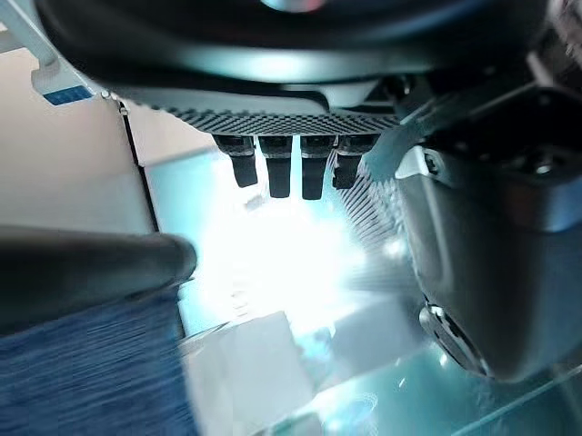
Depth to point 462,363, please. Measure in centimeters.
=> about 8.0 centimeters
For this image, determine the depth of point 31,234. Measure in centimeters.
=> about 10.7 centimeters
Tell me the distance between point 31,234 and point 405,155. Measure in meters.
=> about 0.138 meters
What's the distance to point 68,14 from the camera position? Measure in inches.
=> about 1.8 inches
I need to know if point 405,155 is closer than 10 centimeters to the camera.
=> yes
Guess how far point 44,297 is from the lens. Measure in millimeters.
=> about 103 millimeters
